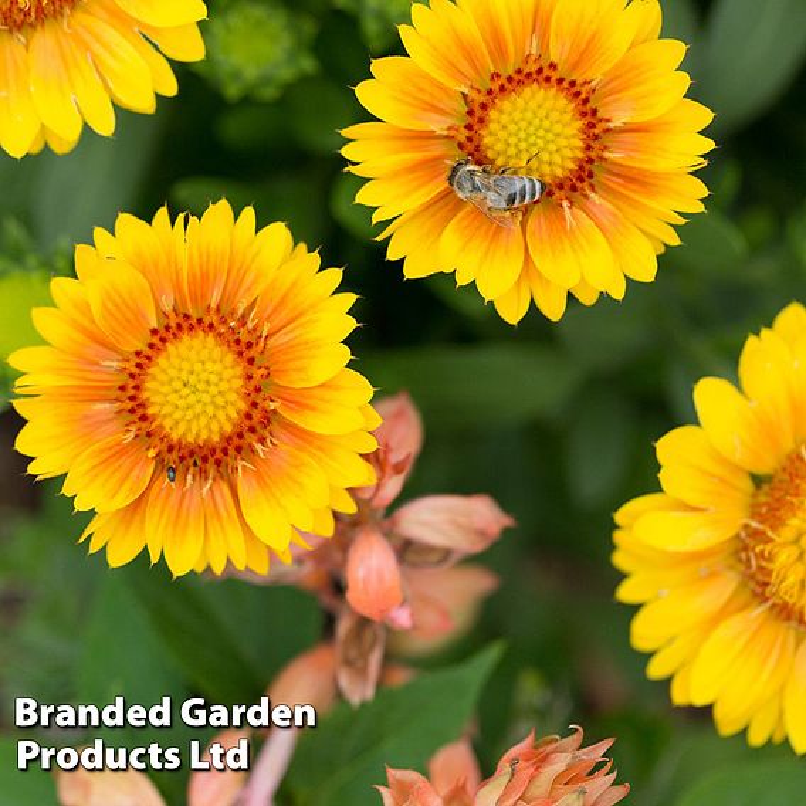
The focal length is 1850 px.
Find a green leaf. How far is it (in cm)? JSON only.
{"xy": [478, 382], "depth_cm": 35.6}
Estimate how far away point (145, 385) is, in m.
0.279
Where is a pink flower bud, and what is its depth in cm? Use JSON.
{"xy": [451, 522], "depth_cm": 29.0}
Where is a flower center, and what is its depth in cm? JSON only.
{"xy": [199, 395], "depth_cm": 27.9}
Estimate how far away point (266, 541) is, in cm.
26.6
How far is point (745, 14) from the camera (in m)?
0.330
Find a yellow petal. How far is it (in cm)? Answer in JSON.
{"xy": [53, 81], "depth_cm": 29.1}
